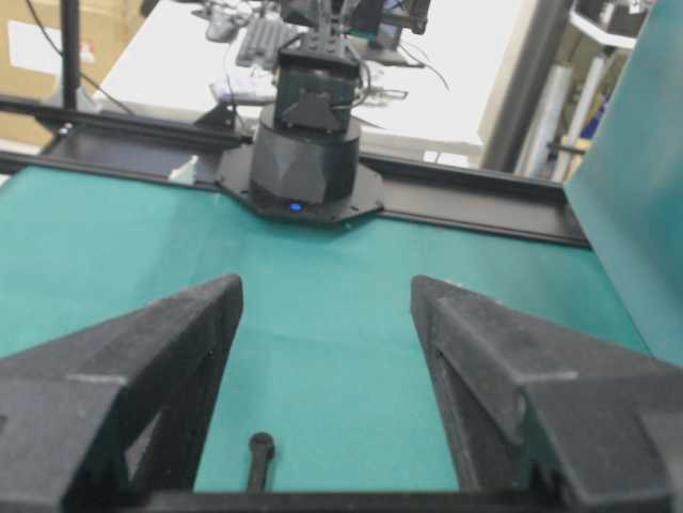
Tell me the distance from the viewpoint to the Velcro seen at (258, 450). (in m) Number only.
0.484

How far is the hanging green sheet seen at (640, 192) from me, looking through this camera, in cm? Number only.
78.2

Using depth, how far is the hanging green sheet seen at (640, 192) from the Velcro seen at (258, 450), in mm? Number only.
541

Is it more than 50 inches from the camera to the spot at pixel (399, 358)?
No

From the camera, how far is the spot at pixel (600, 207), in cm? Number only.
87.2

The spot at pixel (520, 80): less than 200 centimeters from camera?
No

